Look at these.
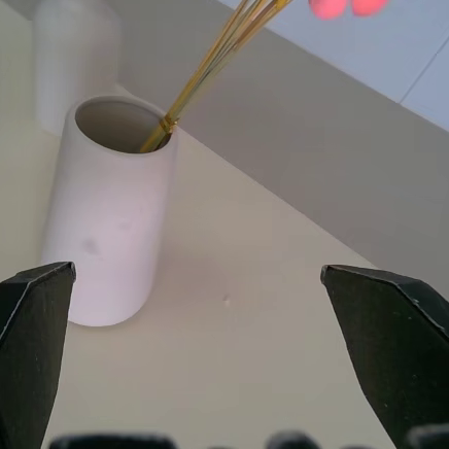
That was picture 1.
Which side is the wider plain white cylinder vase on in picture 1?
Left

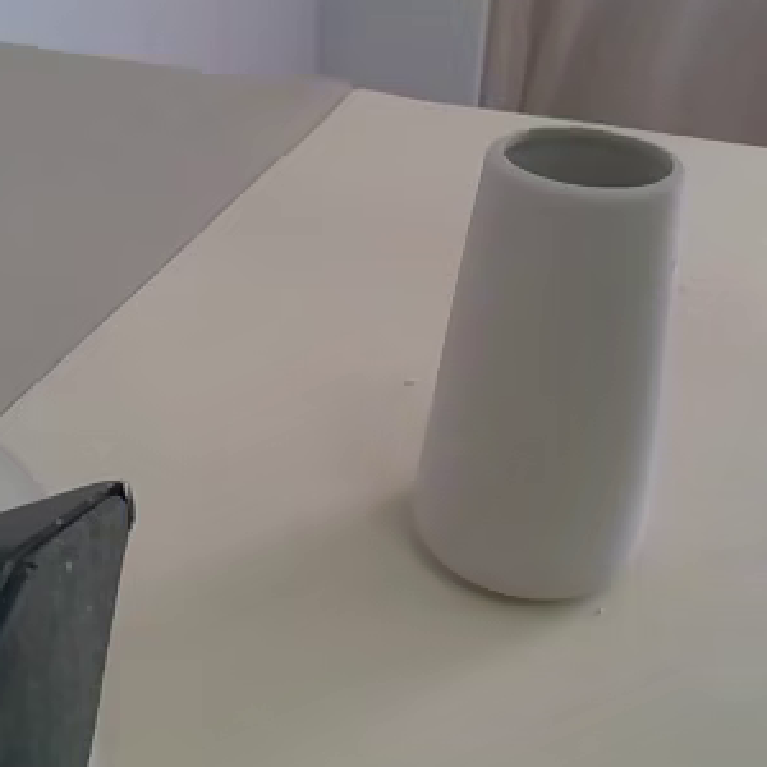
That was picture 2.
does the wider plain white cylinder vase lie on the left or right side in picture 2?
Right

